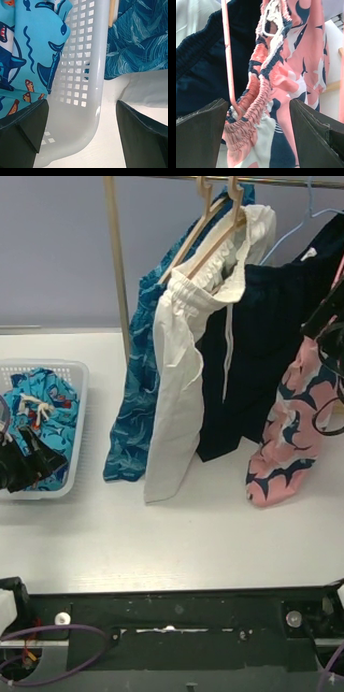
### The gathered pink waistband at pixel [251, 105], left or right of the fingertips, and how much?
Left 7 mm.

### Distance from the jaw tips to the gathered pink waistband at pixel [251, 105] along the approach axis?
8 mm.

